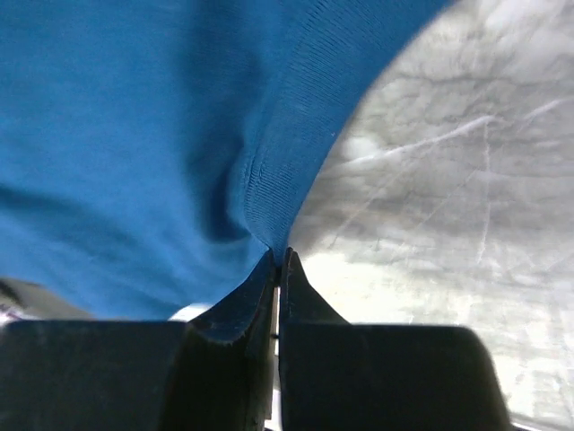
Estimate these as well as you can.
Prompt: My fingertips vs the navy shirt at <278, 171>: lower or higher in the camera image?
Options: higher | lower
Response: lower

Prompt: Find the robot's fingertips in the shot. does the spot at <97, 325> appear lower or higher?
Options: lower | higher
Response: lower

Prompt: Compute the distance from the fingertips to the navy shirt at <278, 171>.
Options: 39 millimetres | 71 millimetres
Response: 39 millimetres

